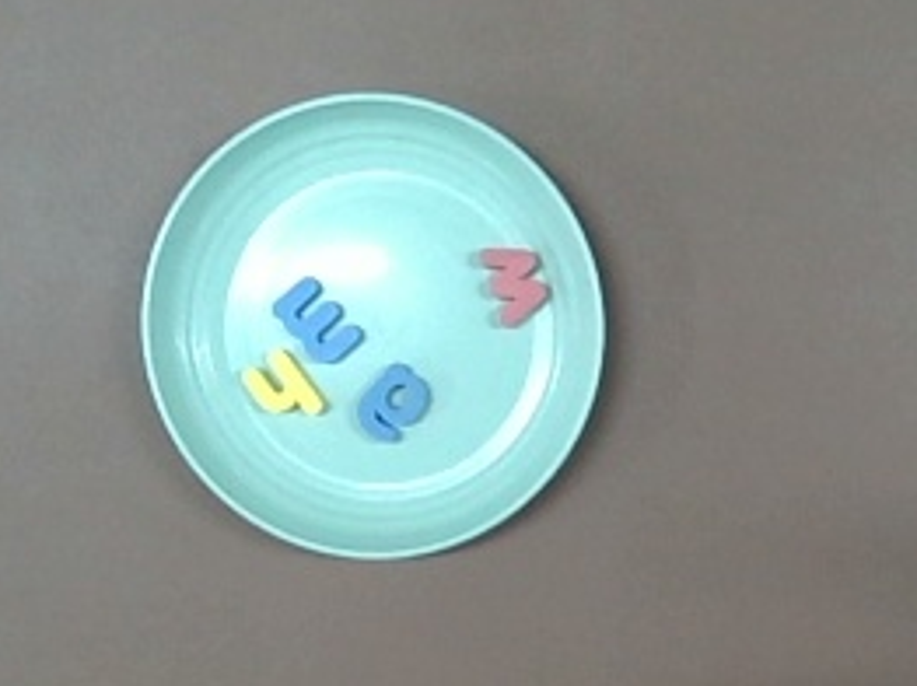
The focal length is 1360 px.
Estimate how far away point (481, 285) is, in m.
0.601
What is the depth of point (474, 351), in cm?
60.5
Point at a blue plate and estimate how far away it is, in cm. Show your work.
Position in the image: (369, 299)
Edge pixels: (374, 96), (374, 558)
Apparent size = 558 - 96 = 462 px
Physical size ≈ 19.9 cm
Depth = focal length · physical size / apparent size = 1360 · 19.9 / 462 = 58.6 cm
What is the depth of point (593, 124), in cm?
60.1
